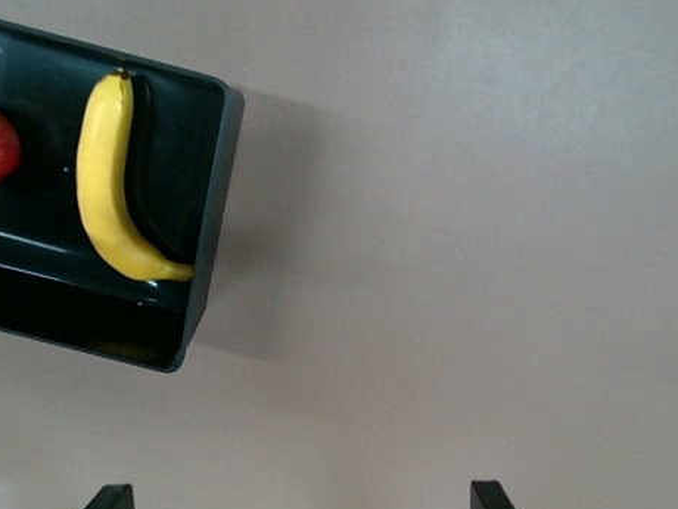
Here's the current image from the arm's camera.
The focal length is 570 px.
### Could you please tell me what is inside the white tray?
The tray is actually black or very dark, and it holds a banana and a partly visible round red object.

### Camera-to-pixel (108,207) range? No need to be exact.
Roughly 50 cm.

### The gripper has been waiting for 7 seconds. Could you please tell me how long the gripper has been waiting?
The gripper has been waiting for 7 seconds.

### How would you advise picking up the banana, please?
Grip it gently around the middle.

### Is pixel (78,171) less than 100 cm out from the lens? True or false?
true

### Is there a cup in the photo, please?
No, there isn't.

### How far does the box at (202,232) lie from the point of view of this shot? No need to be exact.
I'd say 44 cm.

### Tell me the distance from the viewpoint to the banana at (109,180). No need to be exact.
It's roughly 50 cm from the lens.

